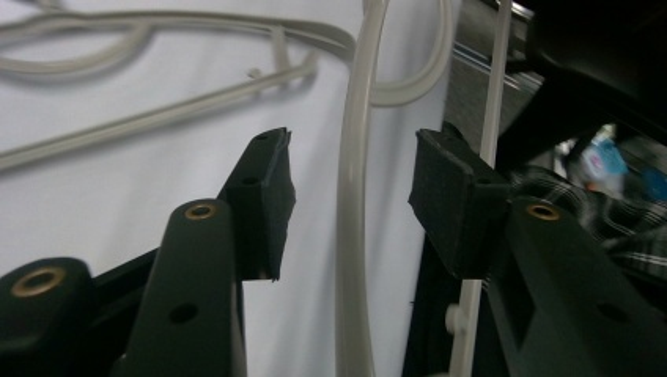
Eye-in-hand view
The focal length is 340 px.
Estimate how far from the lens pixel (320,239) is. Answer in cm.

Somewhere near 25.8 centimetres.

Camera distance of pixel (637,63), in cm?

34.2 centimetres, roughly.

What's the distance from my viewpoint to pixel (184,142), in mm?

Pixel (184,142) sits about 249 millimetres away.

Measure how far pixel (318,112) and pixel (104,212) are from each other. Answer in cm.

Straight line: 17.4 centimetres.

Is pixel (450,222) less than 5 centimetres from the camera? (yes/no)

No

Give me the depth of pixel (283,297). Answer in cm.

The depth is 23.6 centimetres.

